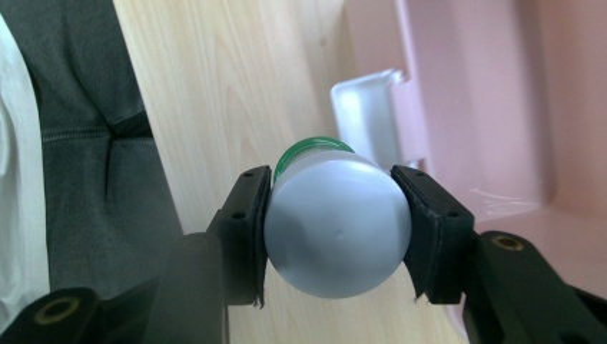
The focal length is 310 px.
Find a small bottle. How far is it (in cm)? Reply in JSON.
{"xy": [338, 225], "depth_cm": 8.0}
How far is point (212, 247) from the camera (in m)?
0.067
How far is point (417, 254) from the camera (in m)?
0.081
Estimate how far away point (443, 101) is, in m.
0.246
